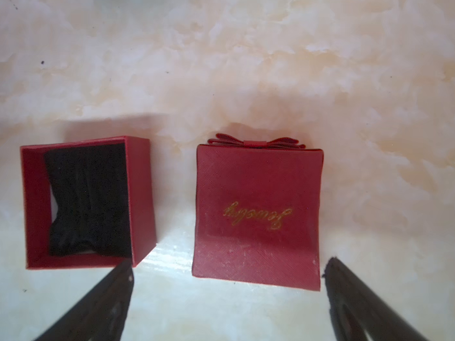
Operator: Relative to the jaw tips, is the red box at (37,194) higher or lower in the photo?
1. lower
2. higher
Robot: 2
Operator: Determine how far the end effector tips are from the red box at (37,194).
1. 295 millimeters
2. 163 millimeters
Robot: 2
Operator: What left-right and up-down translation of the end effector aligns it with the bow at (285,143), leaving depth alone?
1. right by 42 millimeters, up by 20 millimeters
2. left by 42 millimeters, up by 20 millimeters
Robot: 1
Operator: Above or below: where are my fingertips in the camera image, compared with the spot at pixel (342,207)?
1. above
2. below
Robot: 2
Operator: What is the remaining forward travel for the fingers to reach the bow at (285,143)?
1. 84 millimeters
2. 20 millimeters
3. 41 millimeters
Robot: 1
